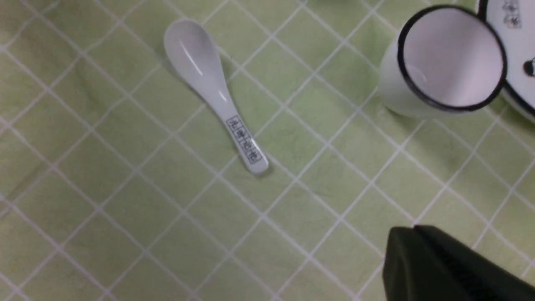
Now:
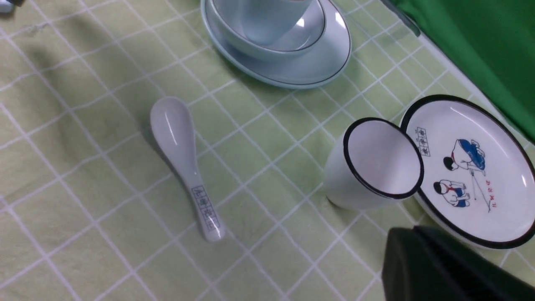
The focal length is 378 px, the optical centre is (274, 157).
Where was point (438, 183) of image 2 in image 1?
[529, 62]
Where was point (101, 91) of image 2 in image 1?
[110, 20]
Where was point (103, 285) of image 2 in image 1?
[158, 231]
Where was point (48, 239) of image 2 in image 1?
[98, 194]
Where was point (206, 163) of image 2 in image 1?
[238, 87]
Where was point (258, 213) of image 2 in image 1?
[304, 136]
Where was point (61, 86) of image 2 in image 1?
[67, 25]
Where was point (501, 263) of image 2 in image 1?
out of view
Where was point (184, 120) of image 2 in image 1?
[203, 42]
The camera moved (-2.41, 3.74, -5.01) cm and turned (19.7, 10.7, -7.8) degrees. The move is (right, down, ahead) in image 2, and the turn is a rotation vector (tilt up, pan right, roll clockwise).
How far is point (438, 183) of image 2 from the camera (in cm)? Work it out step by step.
Match in image 1: (529, 62)
Lens distortion: small
Without the rotation = (529, 62) rotated by (-19.7, -10.7, 7.8) degrees = (435, 224)
Shift in y = 224 - 183 = 41 px
Pixels from centre = 224 - 157 = 67 px
Depth = (focal length * move down - pixels from centre * move ahead) / shift = (378 * 3.74 - 67 * (-5.01)) / 41 = (1413.72 - (-335.67)) / 41 = 1749.39 / 41 = 42.7 cm
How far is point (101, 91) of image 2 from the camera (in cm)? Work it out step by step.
Match in image 1: (110, 20)
Lens distortion: small
Without the rotation = (110, 20) rotated by (-19.7, -10.7, 7.8) degrees = (47, 123)
Shift in x = 47 - 101 = -54 px
Pixels from centre = 47 - 274 = -227 px
Depth = (focal length * move right - pixels from centre * move ahead) / shift = (378 * (-2.41) - (-227) * (-5.01)) / (-54) = (-910.98 - 1137.27) / (-54) = -2048.25 / (-54) = 37.9 cm
